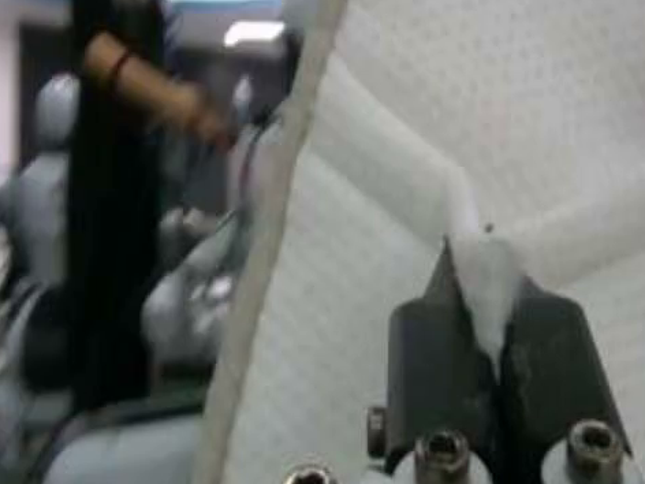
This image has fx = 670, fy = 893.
Prompt: Pick the nearer of the spot at (x=151, y=425) and the spot at (x=401, y=238).
Response: spot at (x=401, y=238)

Prompt: Distance of the spot at (x=171, y=454) from the lens, in cm? Leave out the unit.
Response: 114.3

Prompt: What's the distance from my viewpoint to the spot at (x=133, y=483), in cm? Leave out the unit.
Response: 111.9

